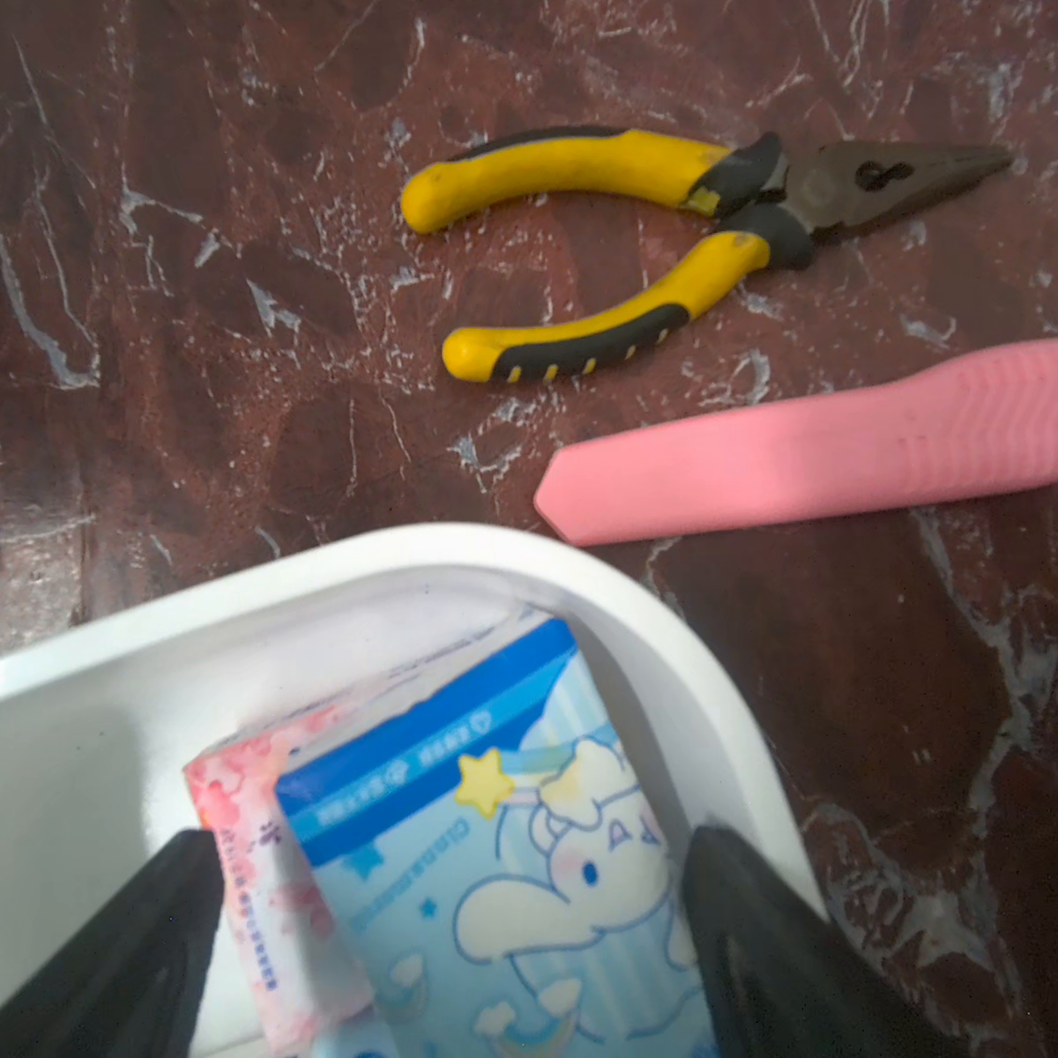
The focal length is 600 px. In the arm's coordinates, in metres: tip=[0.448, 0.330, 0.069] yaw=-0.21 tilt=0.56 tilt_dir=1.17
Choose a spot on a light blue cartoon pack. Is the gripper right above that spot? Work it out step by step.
Light blue cartoon pack: at (474, 824)
Spot straight below the gripper: (455, 860)
Gap right in the image ≈ 0.002 m
Gap up in the image ≈ 0.008 m
Image right, in the arm's axes = (cos(yaw), sin(yaw)) = (cos(-0.21), sin(-0.21)) = (0.978, -0.208)
Image up, in the arm's axes = (-sin(yaw), cos(yaw)) = (0.208, 0.978)
Move = gap right · image right + gap up · image up = 0.002 · (0.978, -0.208) + 0.008 · (0.208, 0.978) = (0.004, 0.007) m
Target = tip + move = (0.448, 0.330) + (0.004, 0.007) = (0.452, 0.337) m
Distance to move = √(0.004² + 0.007²) = 0.008 m
Lined up (within 0.02 m)? 0.008 < 0.02, so yes
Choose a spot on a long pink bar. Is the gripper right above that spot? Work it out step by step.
Long pink bar: at (991, 424)
Spot straight below the gripper: (455, 860)
Gap right in the image ≈ 0.136 m
Gap up in the image ≈ 0.079 m
Image right, in the arm's axes = (cos(yaw), sin(yaw)) = (cos(-0.21), sin(-0.21)) = (0.978, -0.208)
Image up, in the arm's axes = (-sin(yaw), cos(yaw)) = (0.208, 0.978)
Move = gap right · image right + gap up · image up = 0.136 · (0.978, -0.208) + 0.079 · (0.208, 0.978) = (0.149, 0.049) m
Target = tip + move = (0.448, 0.330) + (0.149, 0.049) = (0.597, 0.379) m
Distance to move = √(0.149² + 0.049²) = 0.157 m
Lined up (within 0.02 m)? 0.157 ≥ 0.02, so no
